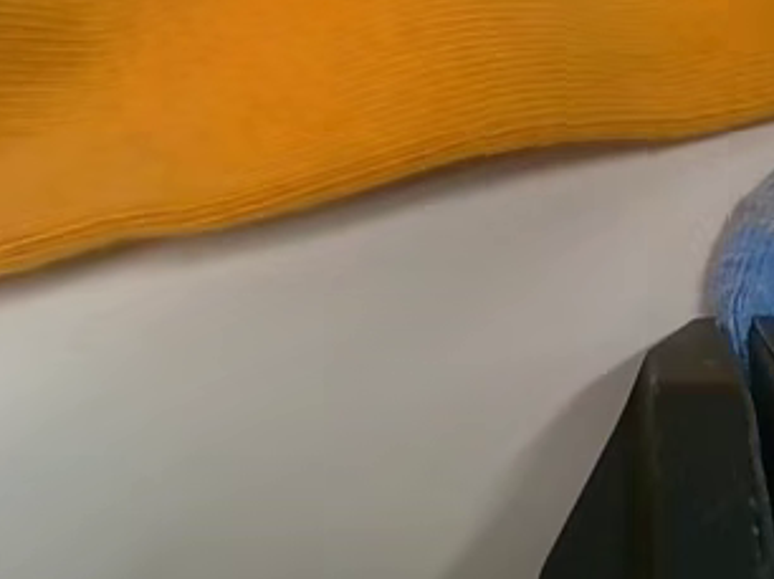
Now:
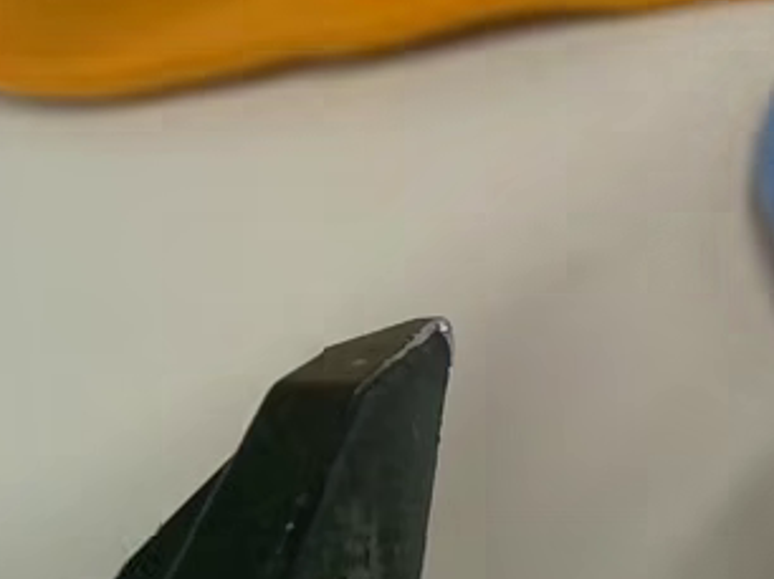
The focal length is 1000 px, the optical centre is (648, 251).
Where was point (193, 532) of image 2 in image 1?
on the gripper
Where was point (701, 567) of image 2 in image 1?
out of view
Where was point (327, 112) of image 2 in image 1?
[190, 320]
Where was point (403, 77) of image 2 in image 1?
[320, 252]
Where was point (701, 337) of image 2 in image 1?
out of view
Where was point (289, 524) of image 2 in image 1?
on the gripper
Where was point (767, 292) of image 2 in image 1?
out of view
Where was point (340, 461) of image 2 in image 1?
on the gripper
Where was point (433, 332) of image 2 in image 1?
on the gripper
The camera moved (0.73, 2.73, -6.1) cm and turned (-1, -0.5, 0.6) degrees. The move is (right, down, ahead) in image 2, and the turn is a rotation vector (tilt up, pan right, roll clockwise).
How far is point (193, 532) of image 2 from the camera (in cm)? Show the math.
Same point in image 1: it moves with the camera, so can't triangulate
Depth ~ 6.3 cm
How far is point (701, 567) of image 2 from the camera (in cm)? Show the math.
Same point in image 1: out of view, so can't triangulate
Depth ~ 13.1 cm
